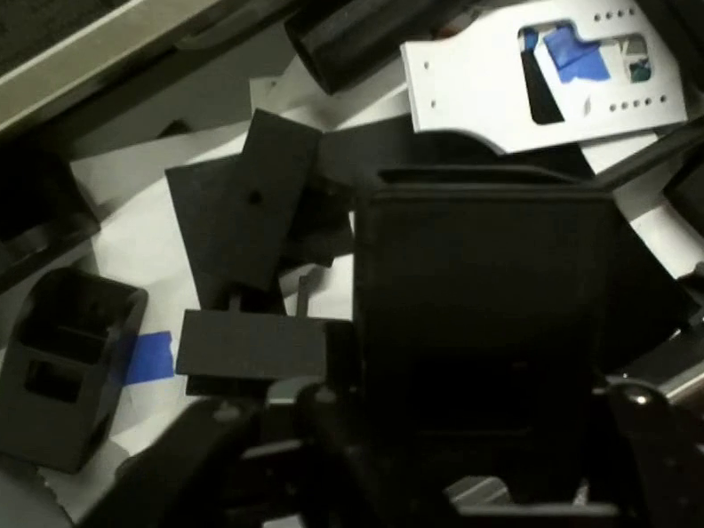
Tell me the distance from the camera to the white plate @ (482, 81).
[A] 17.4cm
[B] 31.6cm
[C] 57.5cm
B
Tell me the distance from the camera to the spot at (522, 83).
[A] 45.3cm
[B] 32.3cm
B
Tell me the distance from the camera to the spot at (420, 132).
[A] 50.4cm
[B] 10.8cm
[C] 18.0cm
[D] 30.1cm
D
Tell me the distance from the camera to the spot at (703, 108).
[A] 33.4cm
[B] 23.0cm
A
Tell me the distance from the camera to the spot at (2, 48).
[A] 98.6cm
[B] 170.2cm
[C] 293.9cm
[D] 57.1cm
A
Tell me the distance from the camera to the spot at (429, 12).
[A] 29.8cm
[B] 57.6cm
A
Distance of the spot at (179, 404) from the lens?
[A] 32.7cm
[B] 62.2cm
A
